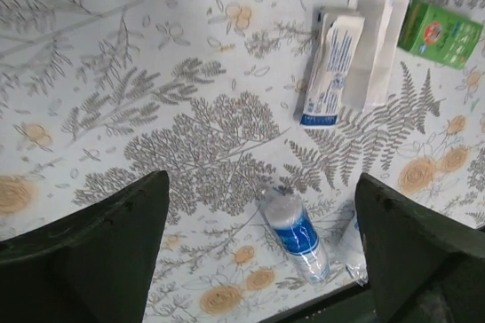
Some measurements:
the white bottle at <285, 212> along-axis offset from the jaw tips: 2.3 inches
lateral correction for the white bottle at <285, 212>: right 0.7 inches
